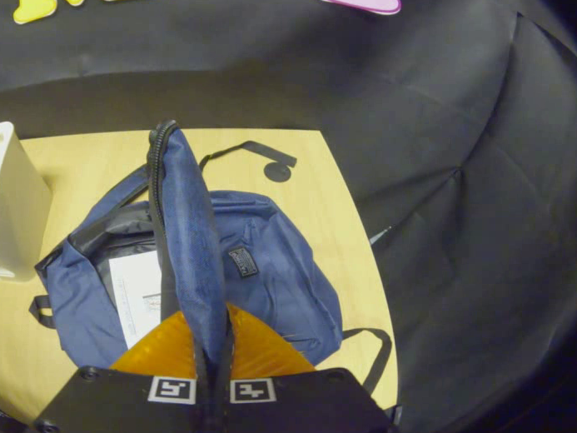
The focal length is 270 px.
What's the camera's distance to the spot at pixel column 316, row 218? 20.0 inches.
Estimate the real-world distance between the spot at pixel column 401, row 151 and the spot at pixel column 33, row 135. 37.5 inches.
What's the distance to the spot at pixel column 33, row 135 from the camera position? 17.1 inches.
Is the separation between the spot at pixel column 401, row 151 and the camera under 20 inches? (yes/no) No.
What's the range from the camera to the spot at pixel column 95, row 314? 11.2 inches.
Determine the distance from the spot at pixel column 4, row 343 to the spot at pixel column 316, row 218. 24.6 inches.
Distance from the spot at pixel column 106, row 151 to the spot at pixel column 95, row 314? 15.7 inches.
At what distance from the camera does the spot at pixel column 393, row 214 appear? 34.3 inches.
